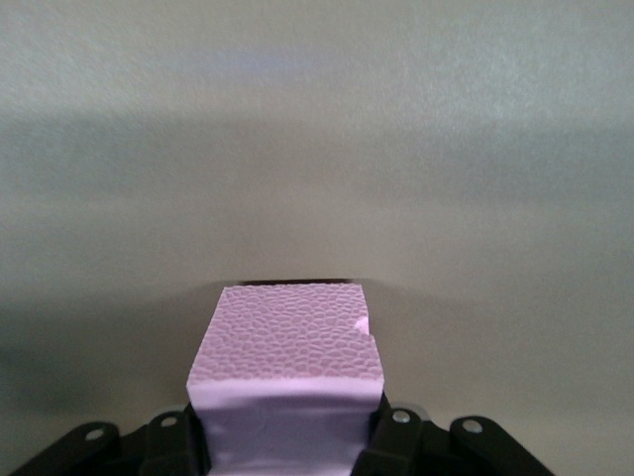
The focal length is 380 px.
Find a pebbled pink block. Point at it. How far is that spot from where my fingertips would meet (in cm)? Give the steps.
Where the fingertips would meet: pixel (294, 379), depth ~ 16.4 cm
Pebbled pink block: pixel (284, 382), depth ~ 11.2 cm
Forward = object depth - fingertip depth = 11.2 - 16.4 = -5.2 cm
Right of the fingertips ~ 0.1 cm
Down from the fingertips ~ -1.8 cm
Distance = sqrt(forward**2 + right**2 + down**2) = sqrt((-5.2)**2 + 0.1**2 + (-1.8)**2) = 5.5 cm
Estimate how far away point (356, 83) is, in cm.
15.1
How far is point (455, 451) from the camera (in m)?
0.10
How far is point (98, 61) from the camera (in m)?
0.15
